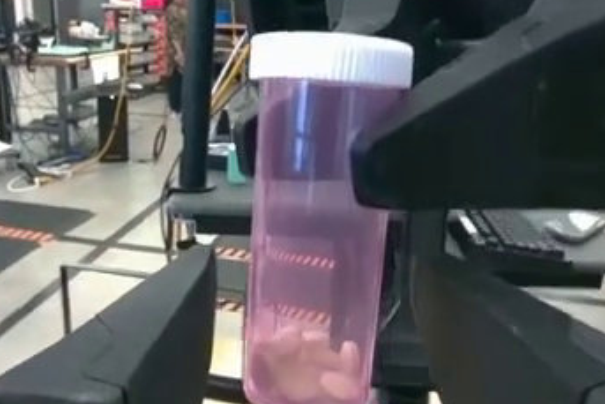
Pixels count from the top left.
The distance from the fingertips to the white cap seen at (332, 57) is 0.042 metres.
